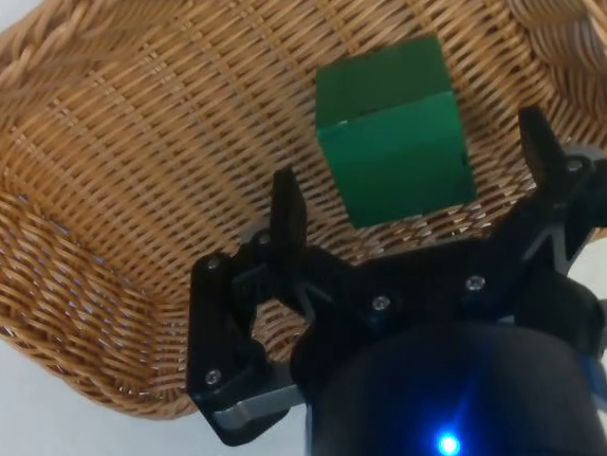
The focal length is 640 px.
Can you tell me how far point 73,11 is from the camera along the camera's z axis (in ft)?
0.692

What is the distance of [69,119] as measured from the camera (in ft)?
0.975

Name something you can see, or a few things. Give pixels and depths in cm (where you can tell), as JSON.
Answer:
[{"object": "basket floor", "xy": [136, 130], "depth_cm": 30.0}, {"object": "green block", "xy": [396, 130]}]

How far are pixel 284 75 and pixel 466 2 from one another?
0.262 ft

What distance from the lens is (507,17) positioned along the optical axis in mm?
261

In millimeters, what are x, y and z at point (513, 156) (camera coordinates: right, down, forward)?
(98, -33, 299)

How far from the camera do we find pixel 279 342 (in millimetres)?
315

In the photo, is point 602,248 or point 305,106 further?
point 602,248

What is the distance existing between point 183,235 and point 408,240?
11.6 centimetres

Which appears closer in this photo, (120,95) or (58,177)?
(120,95)

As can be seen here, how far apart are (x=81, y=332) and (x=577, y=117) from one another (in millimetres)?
258

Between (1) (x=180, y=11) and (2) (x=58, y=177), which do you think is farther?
(2) (x=58, y=177)

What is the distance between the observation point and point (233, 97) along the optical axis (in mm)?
287

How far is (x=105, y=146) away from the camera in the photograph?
0.999ft

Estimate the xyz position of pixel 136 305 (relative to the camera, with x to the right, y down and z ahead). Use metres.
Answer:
(-0.092, 0.043, 0.359)

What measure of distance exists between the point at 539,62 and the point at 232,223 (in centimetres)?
16.2

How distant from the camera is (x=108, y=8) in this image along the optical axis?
215mm

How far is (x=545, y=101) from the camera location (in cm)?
28.2
